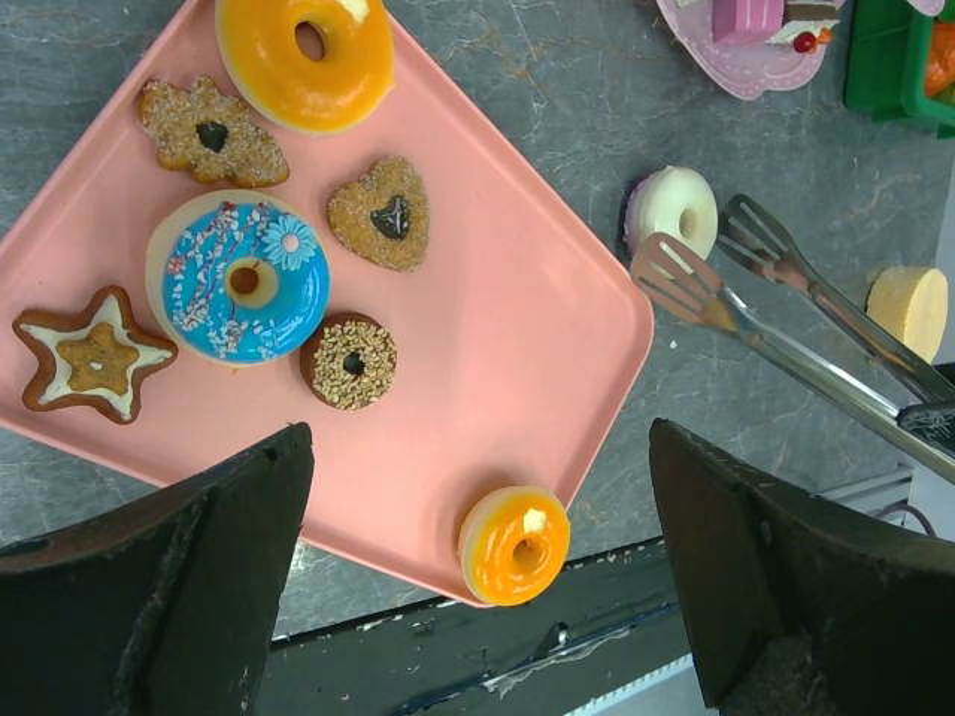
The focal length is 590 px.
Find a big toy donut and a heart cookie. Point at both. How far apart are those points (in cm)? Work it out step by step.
Big toy donut: at (323, 96), depth ≈ 22.5 cm
Heart cookie: at (376, 212), depth ≈ 26.6 cm
Difference in the image plane ≈ 3.7 cm
Depth difference = 26.6 − 22.5 = 4.1 cm
Total distance = √(difference in the image plane² + depth difference²) = √(3.7² + 4.1²) = 5.5 cm
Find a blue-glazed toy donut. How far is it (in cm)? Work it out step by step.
Position in the image: (236, 267)
Edges: (238, 191), (238, 364)
Size in the image = 364 − 191 = 173 px
Real size ≈ 6.6 cm
Depth = focal length × real size ÷ size in the image = 590 × 6.6 ÷ 173 = 22.5 cm
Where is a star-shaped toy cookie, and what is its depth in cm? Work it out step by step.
Position in the image: (94, 354)
Edges: (90, 302), (105, 415)
Size in the image = √((105 − 90)² + (415 − 302)²) = 114 px
Real size ≈ 4.2 cm
Depth = focal length × real size ÷ size in the image = 590 × 4.2 ÷ 114 = 21.7 cm
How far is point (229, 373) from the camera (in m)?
0.25
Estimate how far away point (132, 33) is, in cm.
21.5
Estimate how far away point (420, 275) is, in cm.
29.6
